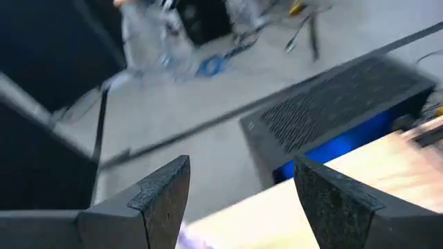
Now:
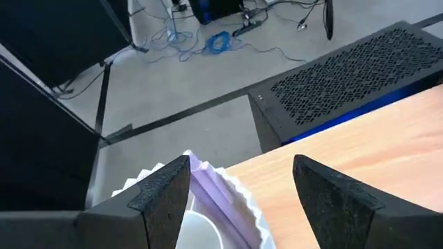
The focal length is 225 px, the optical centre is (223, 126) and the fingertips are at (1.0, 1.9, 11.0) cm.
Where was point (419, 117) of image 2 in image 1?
[386, 161]
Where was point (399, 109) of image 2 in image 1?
[370, 152]
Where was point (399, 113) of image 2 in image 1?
[370, 155]
